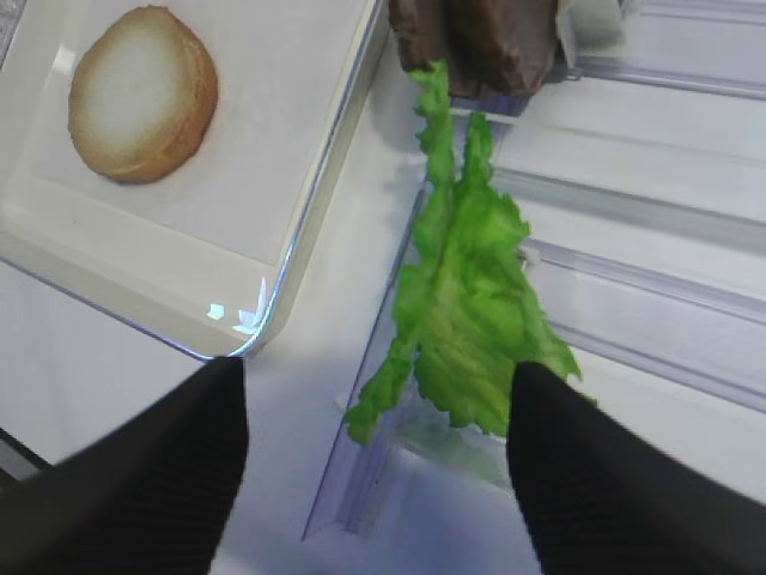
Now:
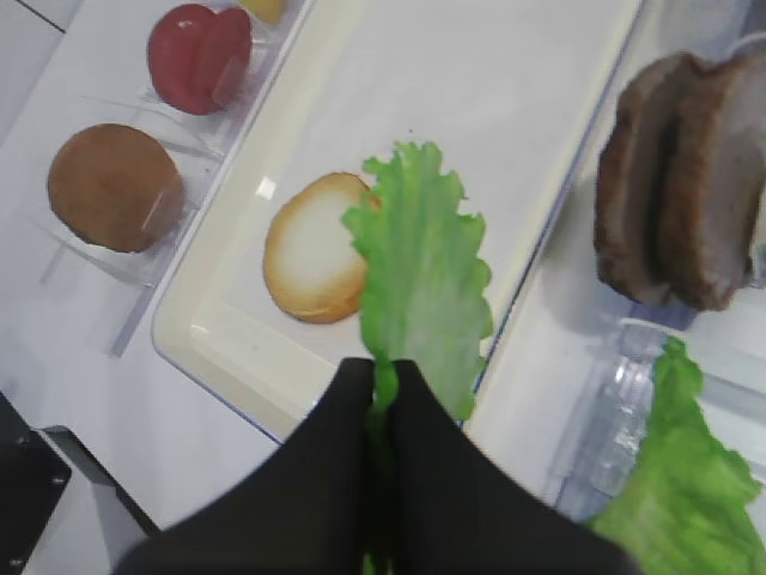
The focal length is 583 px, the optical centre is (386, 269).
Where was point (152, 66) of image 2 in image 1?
out of view
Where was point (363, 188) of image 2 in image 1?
[172, 21]
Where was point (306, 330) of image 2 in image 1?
[128, 192]
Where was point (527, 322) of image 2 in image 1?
[358, 151]
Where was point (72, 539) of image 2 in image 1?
out of view
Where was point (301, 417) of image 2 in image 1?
[134, 285]
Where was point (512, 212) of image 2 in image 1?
[337, 33]
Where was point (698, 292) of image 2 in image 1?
[500, 68]
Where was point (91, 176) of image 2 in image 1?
out of view
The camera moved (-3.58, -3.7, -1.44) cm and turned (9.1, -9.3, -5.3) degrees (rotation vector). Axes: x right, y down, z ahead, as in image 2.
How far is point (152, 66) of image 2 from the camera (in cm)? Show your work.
Same point in image 1: out of view, so can't triangulate
Depth ~ 44.4 cm
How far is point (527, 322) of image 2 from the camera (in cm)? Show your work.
Same point in image 1: (358, 151)
Lens distortion: small
With the camera's turn undone = (358, 151) rotated by (-9.1, 9.3, 5.3) degrees = (459, 247)
Disparity in y = 247 - 322 = -75 px
Pixels from centre = 247 - 269 = -22 px
Depth = (focal length * move down - pixels from centre * move ahead) / disparity = (583 * (-3.7) - (-22) * (-1.44)) / (-75) = (-2157.1 - 31.68) / (-75) = -2188.78 / (-75) = 29.2 cm
